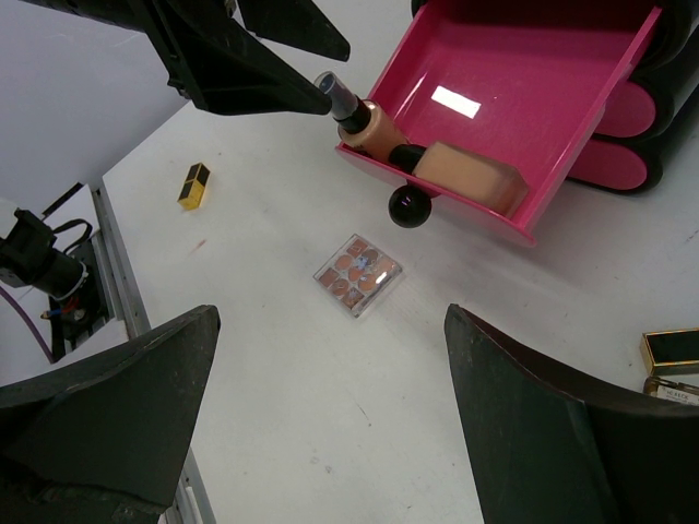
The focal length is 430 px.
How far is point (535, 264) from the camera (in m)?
0.359
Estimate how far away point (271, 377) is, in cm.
41.5
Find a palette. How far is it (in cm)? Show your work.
Location: (360, 270)
Endpoints: (334, 297), (380, 250)
Span in pixels = √((380 - 334)² + (297 - 250)²) = 66 px
Actual span ≈ 6.7 cm
Depth = focal length × actual span / span in pixels = 430 × 6.7 / 66 = 43.7 cm
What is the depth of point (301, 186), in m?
0.552
